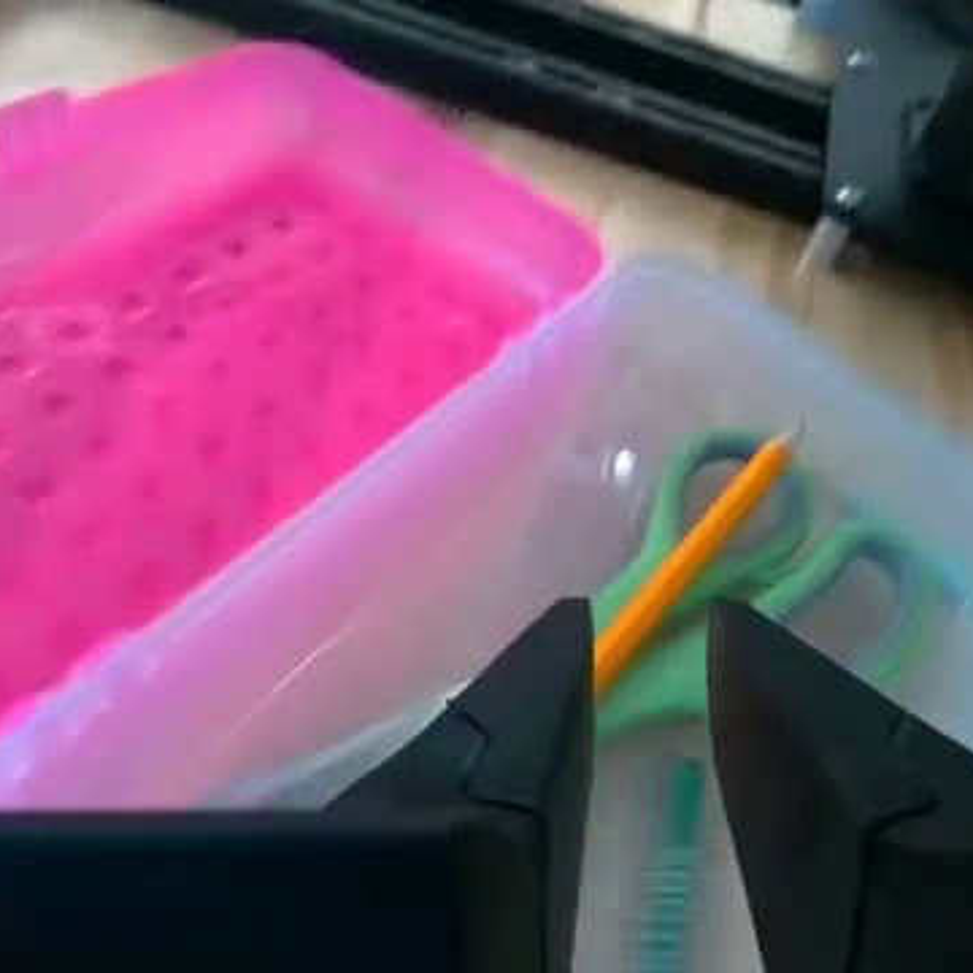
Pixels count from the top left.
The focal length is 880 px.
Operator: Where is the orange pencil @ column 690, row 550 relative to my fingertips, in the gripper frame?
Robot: right by 14 mm / down by 23 mm / forward by 83 mm
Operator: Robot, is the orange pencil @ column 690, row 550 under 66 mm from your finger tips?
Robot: no
